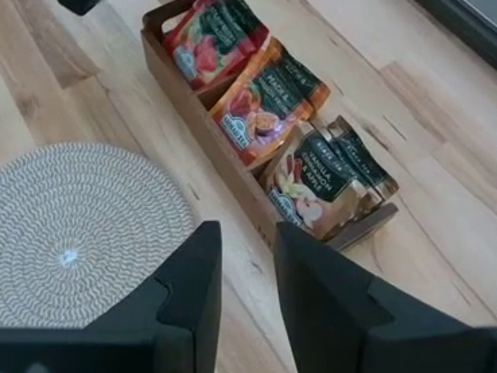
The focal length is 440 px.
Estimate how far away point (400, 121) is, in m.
0.389
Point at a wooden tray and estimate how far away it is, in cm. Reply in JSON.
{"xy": [194, 103], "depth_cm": 34.4}
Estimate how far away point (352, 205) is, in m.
0.269
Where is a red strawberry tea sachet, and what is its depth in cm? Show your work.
Position in the image: (218, 37)
Edge pixels: (179, 68), (249, 9)
Size in pixels = √((249 − 179)² + (68 − 9)²) = 92 px
Actual size ≈ 7.6 cm
Depth = focal length × actual size ÷ size in pixels = 440 × 7.6 ÷ 92 = 36.3 cm
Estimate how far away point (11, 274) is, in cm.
32.6
